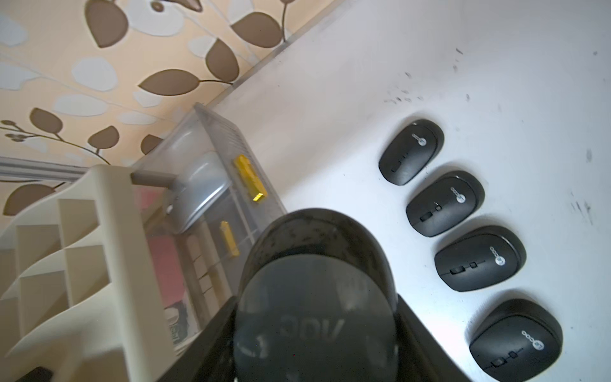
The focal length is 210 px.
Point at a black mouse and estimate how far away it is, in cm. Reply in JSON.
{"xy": [417, 144], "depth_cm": 29.8}
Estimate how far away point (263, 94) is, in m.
0.453
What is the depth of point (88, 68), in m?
0.375
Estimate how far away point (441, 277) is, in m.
0.282
